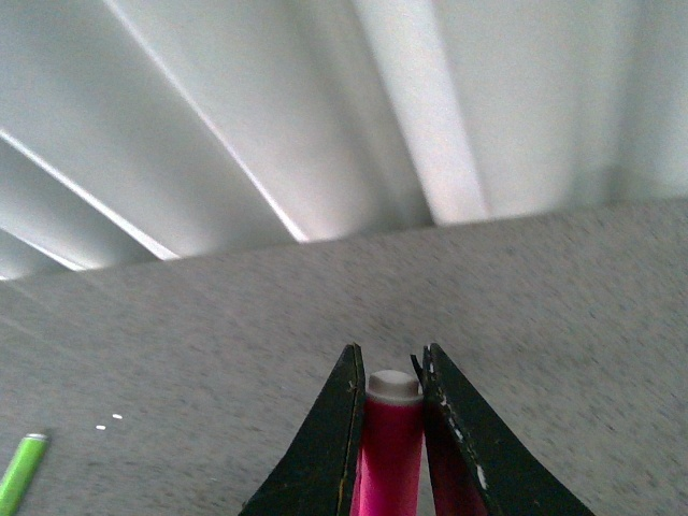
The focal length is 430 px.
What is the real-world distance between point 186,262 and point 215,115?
0.678ft

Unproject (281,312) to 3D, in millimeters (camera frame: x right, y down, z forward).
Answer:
(-52, 40, 350)

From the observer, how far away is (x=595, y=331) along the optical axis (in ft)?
0.807

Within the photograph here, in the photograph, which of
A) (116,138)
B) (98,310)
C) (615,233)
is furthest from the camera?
(98,310)

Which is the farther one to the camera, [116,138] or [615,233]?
[116,138]

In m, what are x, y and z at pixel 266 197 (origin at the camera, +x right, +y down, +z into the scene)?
(-0.064, -0.054, 0.350)

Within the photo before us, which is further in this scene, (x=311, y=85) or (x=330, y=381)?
(x=311, y=85)

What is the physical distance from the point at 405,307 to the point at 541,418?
0.111m

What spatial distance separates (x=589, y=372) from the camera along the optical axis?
23.6 cm

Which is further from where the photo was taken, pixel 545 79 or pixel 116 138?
pixel 116 138

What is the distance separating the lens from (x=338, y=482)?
0.198ft

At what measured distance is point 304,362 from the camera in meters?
0.314

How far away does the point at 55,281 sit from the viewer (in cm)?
52.6

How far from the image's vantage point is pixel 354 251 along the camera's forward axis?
354 mm

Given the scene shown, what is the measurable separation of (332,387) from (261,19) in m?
0.235

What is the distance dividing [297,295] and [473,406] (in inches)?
11.15

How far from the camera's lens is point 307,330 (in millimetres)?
329

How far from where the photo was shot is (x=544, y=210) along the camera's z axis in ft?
1.004

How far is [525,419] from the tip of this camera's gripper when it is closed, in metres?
0.176

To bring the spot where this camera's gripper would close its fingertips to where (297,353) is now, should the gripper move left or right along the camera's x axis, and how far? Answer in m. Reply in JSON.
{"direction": "left", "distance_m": 0.043}

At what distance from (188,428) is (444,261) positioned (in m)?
0.230

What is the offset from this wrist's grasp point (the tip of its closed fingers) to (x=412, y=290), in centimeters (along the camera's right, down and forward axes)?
(4.1, -0.3, 21.0)

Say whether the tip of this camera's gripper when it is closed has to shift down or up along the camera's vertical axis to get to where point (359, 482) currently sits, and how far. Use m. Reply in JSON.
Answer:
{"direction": "down", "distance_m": 0.024}

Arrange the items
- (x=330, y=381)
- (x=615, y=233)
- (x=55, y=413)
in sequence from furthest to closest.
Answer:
(x=55, y=413)
(x=615, y=233)
(x=330, y=381)

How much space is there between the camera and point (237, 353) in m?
0.345

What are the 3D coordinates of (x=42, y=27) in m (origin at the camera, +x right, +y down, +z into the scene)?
(-0.199, -0.156, 0.280)

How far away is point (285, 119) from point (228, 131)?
40 millimetres
